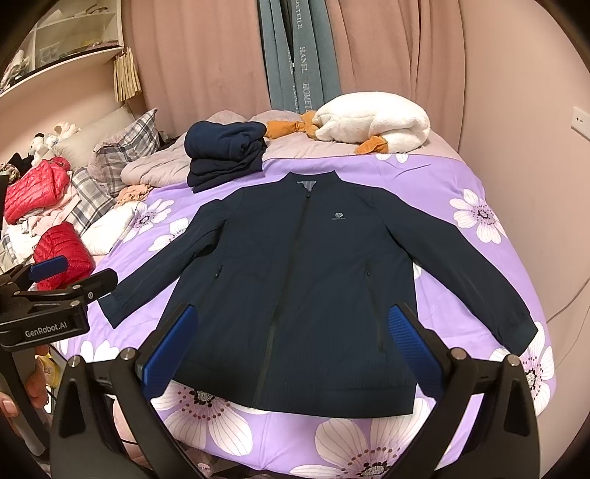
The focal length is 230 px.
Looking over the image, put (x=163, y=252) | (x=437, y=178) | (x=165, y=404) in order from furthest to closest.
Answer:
(x=437, y=178), (x=163, y=252), (x=165, y=404)

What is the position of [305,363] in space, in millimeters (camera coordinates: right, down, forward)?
(12, 150, 248)

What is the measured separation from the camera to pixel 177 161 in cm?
88.4

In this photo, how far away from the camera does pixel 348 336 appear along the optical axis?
0.886 feet

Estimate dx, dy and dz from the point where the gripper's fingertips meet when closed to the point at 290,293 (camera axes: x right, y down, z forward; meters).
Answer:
(-0.010, 0.044, 0.211)

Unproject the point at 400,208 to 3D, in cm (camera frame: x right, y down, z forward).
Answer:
(23.5, -7.2, 46.9)

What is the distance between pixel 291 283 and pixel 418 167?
594 mm

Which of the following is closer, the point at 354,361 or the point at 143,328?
the point at 354,361

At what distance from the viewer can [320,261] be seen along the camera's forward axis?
38.8 centimetres

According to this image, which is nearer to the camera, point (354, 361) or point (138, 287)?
point (354, 361)

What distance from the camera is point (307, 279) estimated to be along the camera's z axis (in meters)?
0.360

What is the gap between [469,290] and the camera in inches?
11.01

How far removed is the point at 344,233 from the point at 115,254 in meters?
0.616

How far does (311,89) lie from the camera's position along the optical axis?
115.1 centimetres

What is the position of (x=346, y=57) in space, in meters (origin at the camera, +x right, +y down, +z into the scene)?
(0.289, -1.053, 0.961)

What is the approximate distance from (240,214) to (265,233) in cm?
10.5

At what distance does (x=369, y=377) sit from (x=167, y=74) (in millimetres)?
1882

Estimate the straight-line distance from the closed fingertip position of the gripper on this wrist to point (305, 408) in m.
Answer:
0.172

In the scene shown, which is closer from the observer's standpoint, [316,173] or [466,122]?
[316,173]

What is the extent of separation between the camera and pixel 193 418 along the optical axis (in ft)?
0.649

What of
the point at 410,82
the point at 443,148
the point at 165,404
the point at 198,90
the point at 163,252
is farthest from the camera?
the point at 198,90

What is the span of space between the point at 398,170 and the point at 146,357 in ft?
2.532

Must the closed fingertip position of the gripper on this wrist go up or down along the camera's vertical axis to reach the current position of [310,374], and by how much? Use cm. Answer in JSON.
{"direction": "down", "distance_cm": 12.3}

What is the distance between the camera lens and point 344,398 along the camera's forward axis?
0.683 ft

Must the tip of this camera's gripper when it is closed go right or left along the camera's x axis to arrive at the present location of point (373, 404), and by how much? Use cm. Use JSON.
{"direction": "right", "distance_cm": 8.7}

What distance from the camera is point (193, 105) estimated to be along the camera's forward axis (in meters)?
1.259

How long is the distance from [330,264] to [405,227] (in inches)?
7.03
